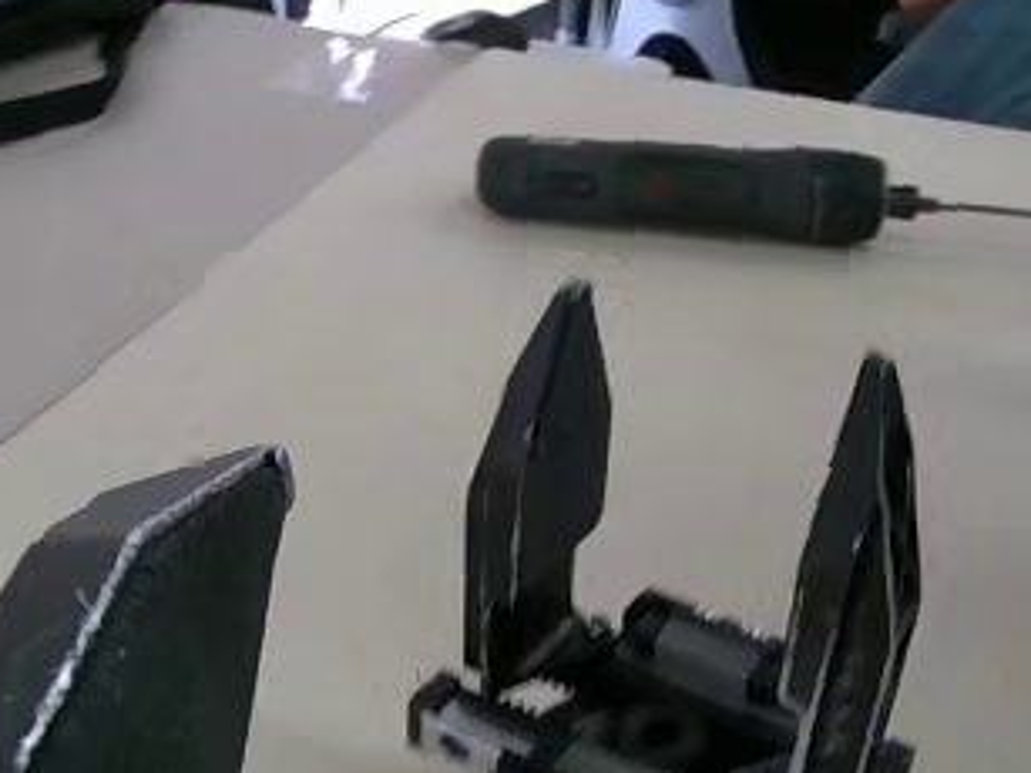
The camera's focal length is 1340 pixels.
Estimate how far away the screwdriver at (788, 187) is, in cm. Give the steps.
True size ≈ 3.9 cm
Edge pixels: (785, 239), (792, 148)
Apparent size = sqrt((792 - 785)^2 + (239 - 148)^2) = 91 px
Depth = focal length * true size / apparent size = 1340 * 3.9 / 91 = 57.4 cm
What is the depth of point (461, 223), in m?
0.561
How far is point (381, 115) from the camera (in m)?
0.669
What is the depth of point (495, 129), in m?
0.666
